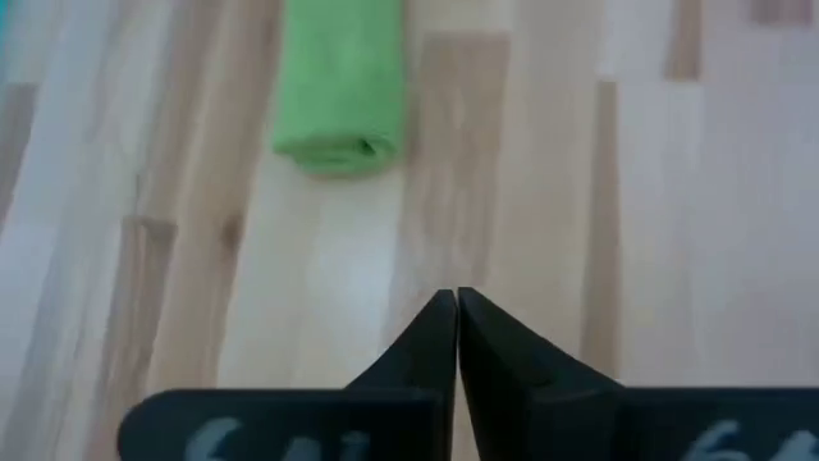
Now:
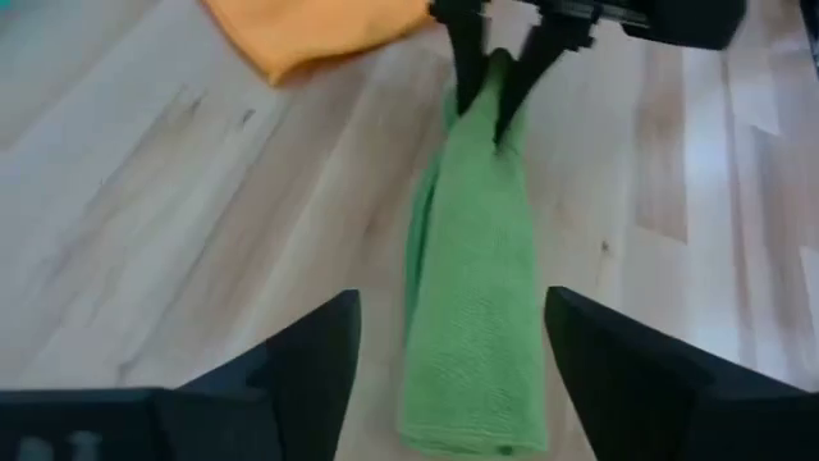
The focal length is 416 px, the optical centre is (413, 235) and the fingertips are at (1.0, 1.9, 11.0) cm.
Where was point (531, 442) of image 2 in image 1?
[382, 133]
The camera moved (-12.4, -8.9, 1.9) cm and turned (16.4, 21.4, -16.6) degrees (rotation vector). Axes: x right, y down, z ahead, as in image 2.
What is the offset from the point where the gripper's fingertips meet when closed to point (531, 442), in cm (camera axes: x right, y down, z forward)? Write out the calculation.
Match in image 1: (382, 133)
Lens distortion: small
Corrected for the turn = (382, 133) rotated by (-16.4, -21.4, 16.6) degrees = (234, 222)
Parallax in x = 234 − 531 = -297 px
Pixels from centre = 234 − 413 = -179 px
Depth = (focal length × move right − pixels from centre × move ahead) ÷ parallax = (416 × (-12.4) − (-179) × 1.9) ÷ (-297) = (-5158.4 − (-340.1)) ÷ (-297) = -4818.3 ÷ (-297) = 16.2 cm
Right of the camera = (x − centre x) × depth ÷ focal length = (531 − 413) × 16.2 ÷ 416 = 4.6 cm
Down from the camera = (y − centre y) × depth ÷ focal length = (442 − 235) × 16.2 ÷ 416 = 8.1 cm
Offset = (right, down, depth) − fingertips = (4.6, 8.1, 16.2) − (1.0, 1.9, 11.0) = (3.6, 6.2, 5.2) cm
Is that point where the fingertips would close? no
